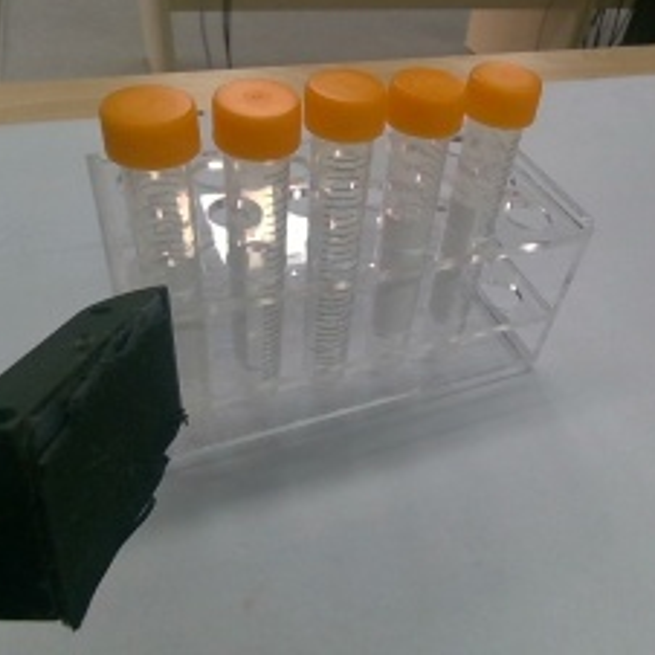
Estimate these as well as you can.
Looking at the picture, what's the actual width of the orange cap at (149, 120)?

2 cm.

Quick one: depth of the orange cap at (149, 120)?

13 cm.

